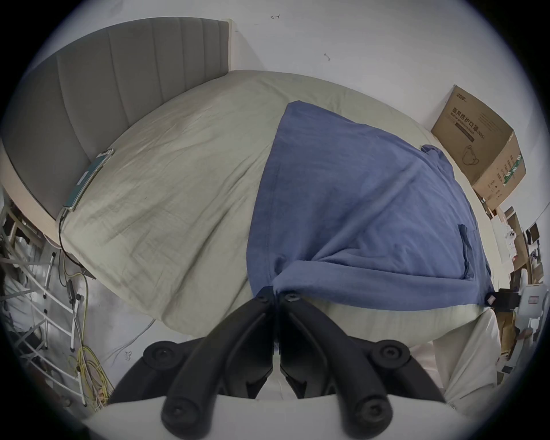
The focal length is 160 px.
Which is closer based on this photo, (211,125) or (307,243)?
(307,243)

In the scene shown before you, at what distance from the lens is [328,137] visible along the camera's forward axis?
28.1 cm

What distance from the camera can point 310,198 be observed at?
0.643ft

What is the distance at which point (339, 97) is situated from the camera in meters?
0.492

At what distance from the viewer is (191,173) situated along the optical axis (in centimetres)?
19.8

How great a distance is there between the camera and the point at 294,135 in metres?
0.269

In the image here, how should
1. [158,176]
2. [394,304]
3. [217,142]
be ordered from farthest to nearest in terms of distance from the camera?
[217,142] → [158,176] → [394,304]

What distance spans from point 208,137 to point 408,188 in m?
0.375

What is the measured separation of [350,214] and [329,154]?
12.0cm

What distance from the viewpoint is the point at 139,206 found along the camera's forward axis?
0.162m

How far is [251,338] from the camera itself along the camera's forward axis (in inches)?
2.48

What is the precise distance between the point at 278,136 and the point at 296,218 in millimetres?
169

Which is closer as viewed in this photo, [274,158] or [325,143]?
[274,158]

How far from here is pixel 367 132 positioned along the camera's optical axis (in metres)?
0.324

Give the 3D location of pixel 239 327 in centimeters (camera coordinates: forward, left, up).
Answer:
(6.3, 1.6, -4.9)

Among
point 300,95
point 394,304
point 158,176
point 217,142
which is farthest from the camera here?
point 300,95

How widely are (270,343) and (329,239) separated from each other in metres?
0.123

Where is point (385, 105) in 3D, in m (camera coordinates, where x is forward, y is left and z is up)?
(0.649, -0.641, 0.671)

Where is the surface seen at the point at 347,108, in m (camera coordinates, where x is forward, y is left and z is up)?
(0.424, -0.242, 0.374)

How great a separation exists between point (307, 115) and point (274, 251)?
13.04 inches

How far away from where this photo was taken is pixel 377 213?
0.194 meters

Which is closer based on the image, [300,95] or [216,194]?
[216,194]

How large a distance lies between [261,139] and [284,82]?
0.538 metres
